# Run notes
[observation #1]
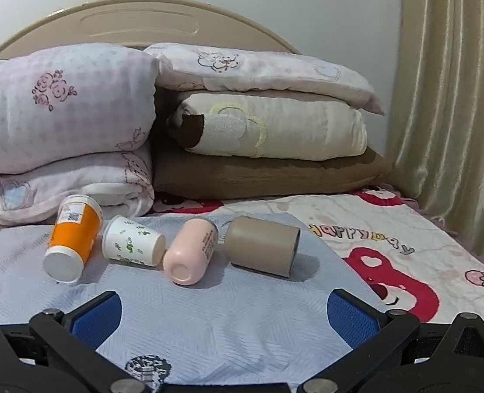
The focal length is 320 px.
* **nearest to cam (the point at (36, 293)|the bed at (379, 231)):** the point at (36, 293)
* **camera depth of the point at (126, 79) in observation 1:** 534 mm
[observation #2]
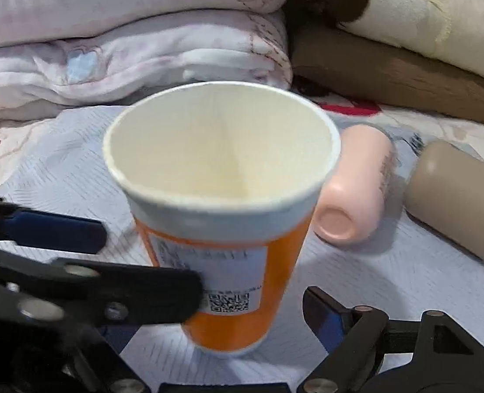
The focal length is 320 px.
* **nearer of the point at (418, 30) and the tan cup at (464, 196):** the tan cup at (464, 196)
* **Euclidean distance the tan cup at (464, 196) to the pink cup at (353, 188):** 101 mm
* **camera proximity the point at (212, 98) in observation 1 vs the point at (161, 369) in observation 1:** the point at (161, 369) in observation 1
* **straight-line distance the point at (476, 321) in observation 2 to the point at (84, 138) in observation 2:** 440 mm
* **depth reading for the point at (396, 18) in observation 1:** 1211 mm
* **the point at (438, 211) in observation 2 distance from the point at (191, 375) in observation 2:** 227 mm
